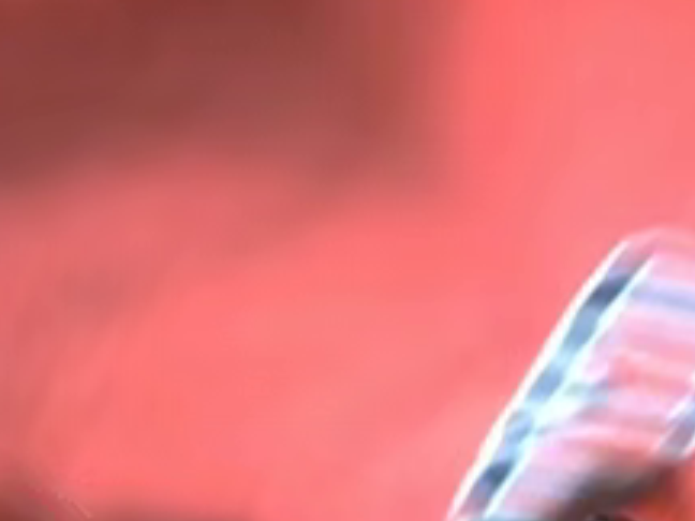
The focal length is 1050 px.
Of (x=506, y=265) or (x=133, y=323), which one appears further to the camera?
(x=506, y=265)

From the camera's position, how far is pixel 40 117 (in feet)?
0.633

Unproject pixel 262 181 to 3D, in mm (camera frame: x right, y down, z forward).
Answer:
(-17, -16, 207)

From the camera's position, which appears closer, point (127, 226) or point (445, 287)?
point (127, 226)

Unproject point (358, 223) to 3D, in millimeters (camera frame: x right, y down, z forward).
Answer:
(2, -8, 214)

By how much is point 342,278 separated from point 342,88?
0.126 feet

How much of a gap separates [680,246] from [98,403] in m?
0.128

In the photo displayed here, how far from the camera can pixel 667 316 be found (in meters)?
0.235

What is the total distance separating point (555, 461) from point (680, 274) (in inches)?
1.92

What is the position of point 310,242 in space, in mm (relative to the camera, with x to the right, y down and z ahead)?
(-8, -4, 210)

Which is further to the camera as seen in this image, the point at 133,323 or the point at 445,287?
the point at 445,287

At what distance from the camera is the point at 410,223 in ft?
0.712

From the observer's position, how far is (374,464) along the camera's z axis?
21.4 centimetres

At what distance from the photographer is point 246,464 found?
8.11 inches

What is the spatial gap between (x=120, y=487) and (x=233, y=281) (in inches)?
1.77

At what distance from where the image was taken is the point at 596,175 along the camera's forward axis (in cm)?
23.1

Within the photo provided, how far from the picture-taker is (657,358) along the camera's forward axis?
0.234 m

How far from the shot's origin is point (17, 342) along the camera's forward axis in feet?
0.629

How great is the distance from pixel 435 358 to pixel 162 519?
0.064 metres

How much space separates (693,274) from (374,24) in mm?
88

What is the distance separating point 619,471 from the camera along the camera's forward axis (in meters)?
0.231
